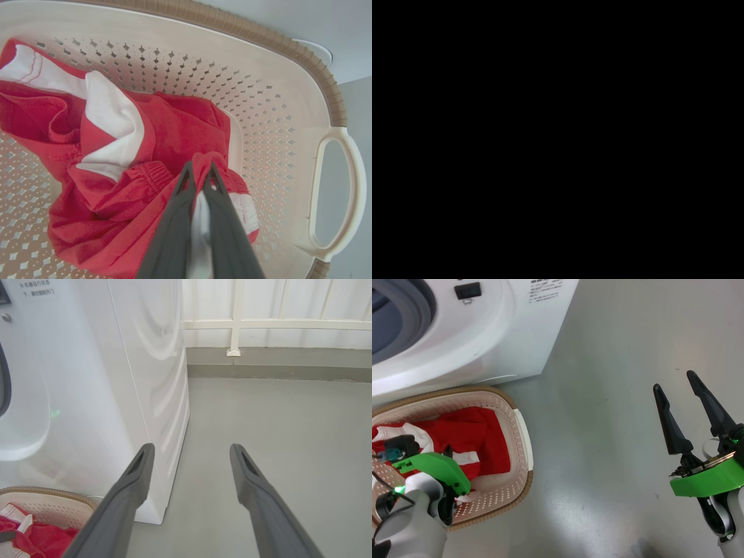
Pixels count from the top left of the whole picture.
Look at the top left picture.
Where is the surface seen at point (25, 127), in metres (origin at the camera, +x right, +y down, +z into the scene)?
(-0.137, -0.011, 0.167)

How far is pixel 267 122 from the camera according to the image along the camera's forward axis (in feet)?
0.613

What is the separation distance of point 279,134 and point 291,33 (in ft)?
0.358

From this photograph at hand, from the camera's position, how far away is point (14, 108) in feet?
0.556

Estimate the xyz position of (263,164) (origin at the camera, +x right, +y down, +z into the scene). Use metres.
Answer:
(0.081, 0.026, 0.188)

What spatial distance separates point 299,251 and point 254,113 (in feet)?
0.439

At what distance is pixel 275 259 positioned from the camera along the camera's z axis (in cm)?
15.2

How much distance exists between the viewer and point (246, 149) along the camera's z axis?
8.36 inches

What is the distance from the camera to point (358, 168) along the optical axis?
10.6cm

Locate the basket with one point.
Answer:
(324, 73)

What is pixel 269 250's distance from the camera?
6.38 inches

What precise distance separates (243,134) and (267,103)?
4.8 centimetres

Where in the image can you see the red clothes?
[168,127]

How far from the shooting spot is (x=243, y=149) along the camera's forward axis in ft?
0.709

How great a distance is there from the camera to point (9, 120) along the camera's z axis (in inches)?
6.54
